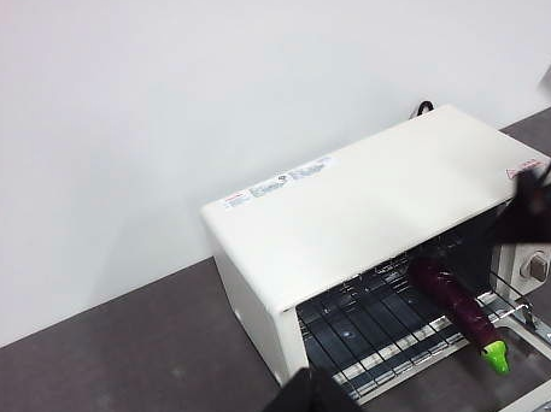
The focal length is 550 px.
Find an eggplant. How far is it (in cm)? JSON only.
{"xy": [429, 275], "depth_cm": 64.3}
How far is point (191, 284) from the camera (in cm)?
86.1
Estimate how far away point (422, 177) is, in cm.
61.2
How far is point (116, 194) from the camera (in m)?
0.770
